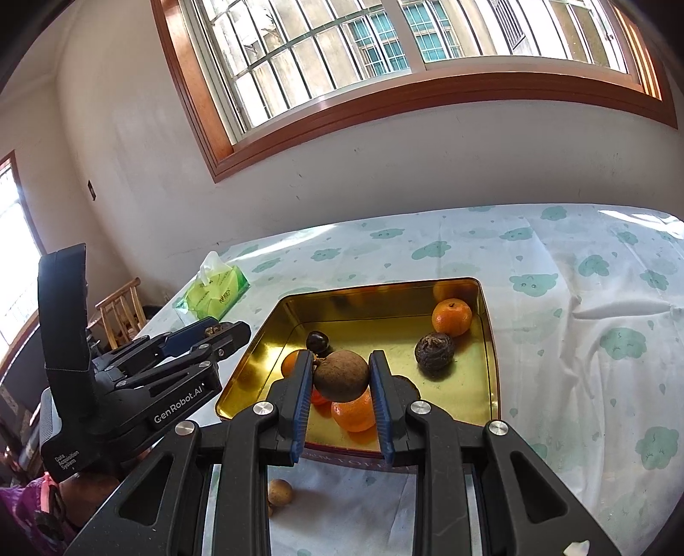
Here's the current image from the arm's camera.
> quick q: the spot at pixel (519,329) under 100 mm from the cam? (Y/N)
N.
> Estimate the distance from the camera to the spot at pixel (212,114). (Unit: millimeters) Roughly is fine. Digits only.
722
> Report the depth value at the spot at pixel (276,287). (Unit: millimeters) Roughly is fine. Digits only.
466
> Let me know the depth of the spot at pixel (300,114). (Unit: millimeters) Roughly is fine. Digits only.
634
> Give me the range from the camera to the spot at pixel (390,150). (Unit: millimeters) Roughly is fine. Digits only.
566
